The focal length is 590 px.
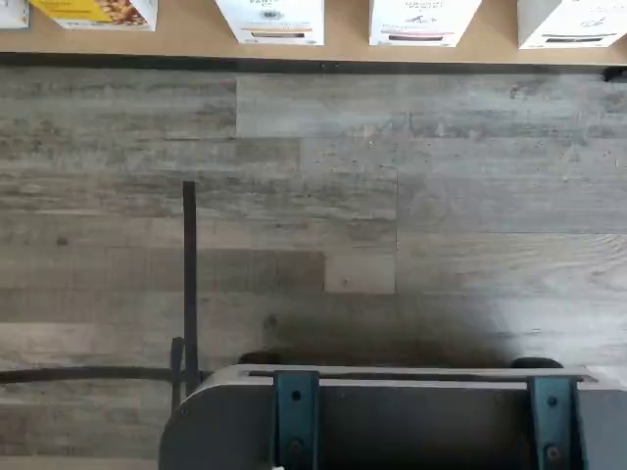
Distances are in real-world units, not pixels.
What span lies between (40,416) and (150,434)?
0.569ft

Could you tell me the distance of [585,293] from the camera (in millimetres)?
887

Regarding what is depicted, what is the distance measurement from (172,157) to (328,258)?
286 millimetres

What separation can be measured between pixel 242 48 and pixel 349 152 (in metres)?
0.21

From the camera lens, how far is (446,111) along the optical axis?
0.89m

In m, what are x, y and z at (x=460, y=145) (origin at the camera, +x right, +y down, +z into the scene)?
(0.210, -0.151, 0.892)

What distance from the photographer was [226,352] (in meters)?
0.91

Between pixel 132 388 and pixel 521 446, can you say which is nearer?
pixel 521 446

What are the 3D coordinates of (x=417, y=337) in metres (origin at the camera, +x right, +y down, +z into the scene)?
(0.146, 0.139, 0.895)

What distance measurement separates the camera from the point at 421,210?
0.89m

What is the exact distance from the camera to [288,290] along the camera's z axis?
90.4 cm

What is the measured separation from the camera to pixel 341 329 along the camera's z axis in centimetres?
90.0

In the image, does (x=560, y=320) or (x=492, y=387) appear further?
(x=560, y=320)

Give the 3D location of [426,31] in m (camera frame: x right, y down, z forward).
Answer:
(0.133, -0.272, 0.754)

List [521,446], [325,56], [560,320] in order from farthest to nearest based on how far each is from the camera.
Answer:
[560,320] > [325,56] > [521,446]

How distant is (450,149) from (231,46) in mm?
352

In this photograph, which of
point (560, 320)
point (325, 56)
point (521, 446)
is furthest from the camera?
point (560, 320)

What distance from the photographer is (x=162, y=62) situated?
2.885 ft

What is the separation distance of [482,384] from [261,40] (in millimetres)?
532

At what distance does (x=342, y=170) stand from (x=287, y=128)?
4.17 inches

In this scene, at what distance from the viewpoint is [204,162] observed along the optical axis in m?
0.91

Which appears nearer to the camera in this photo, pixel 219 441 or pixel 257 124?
pixel 219 441

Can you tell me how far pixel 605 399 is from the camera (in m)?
0.57
